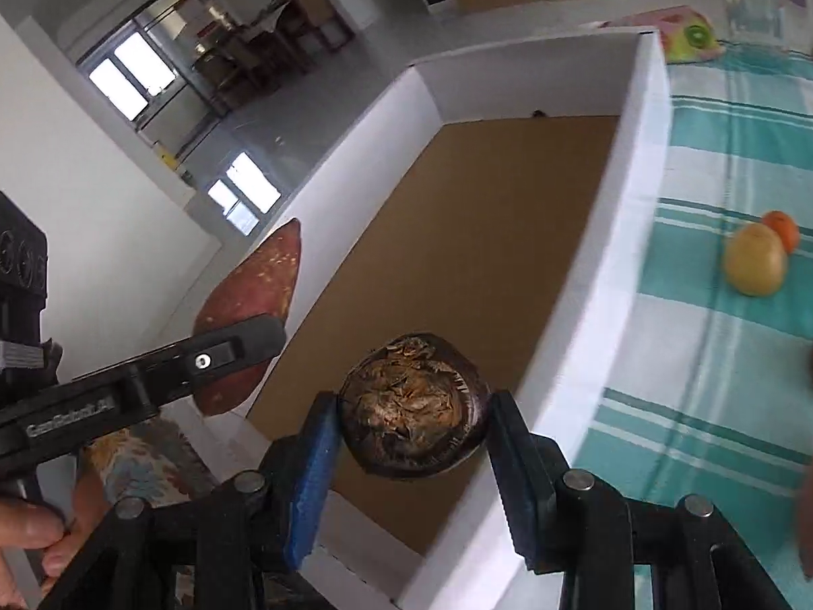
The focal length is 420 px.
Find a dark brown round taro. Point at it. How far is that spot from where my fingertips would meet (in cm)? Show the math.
Where the fingertips would meet: at (414, 410), depth ≈ 12.9 cm
Dark brown round taro: at (413, 416), depth ≈ 10.0 cm
Forward = object depth − fingertip depth = 10.0 − 12.9 = -2.9 cm
Right of the fingertips ≈ 0.0 cm
Down from the fingertips ≈ -0.7 cm
Straight-line distance = √(forward² + right² + down²) = √((-2.9)² + 0.0² + (-0.7)²) = 3.0 cm
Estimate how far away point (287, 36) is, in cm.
347.6
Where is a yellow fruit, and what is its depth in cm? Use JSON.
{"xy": [754, 260], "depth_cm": 19.3}
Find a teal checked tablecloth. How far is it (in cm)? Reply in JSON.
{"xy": [742, 372], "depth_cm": 19.3}
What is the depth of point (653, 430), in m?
0.208
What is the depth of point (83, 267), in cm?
148.9
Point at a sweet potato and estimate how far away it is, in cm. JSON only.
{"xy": [253, 284], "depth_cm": 16.9}
